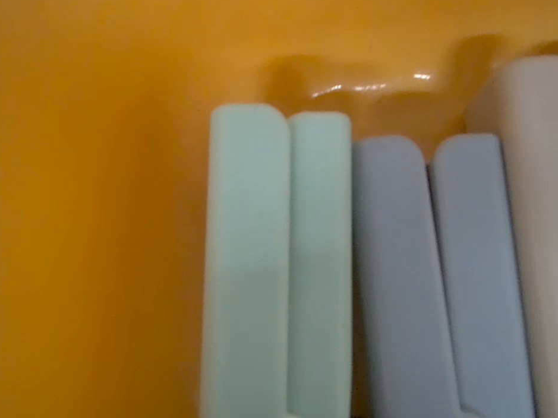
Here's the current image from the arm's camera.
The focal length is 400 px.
Which of these two is further from the camera: the surface at (452,94), the surface at (370,228)? -> Looks like the surface at (452,94).
Say how far the surface at (370,228) is from the surface at (387,94). A rough figure will do. -> It comes to 0.05 m.
The surface at (222,84) and the surface at (343,319): distance? A rough figure will do. -> It's about 0.07 m.
Find out if the surface at (222,84) is farther than 0.2 m from the camera
Yes or no? -> No
Which object has the greater depth, the surface at (343,319) or the surface at (387,94)? -> The farther one is the surface at (387,94).
Let me check the distance from the surface at (380,216) to the surface at (475,211). A rough figure will do. -> I'd say 0.02 m.
Compute the depth of the surface at (380,216) in camera coordinates. A rough figure will do. -> 0.09 m, roughly.
